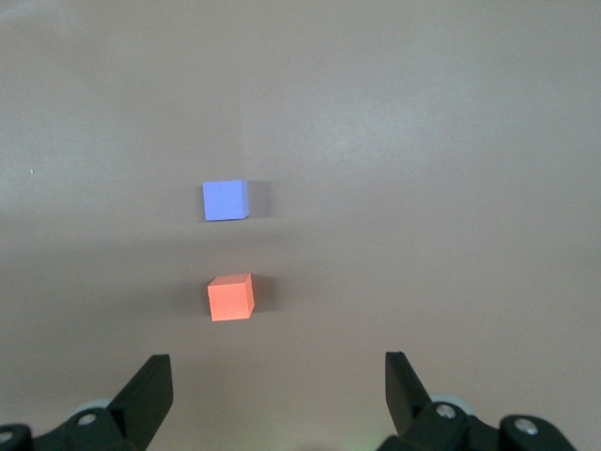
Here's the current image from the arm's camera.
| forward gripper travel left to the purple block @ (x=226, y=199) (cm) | 42 |
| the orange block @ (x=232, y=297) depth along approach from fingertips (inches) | 17 |
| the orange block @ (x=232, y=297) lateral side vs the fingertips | left |
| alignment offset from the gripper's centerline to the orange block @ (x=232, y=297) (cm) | left: 10, then down: 11 |
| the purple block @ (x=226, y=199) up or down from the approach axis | up |
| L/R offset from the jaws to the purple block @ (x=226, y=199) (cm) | left: 10 |
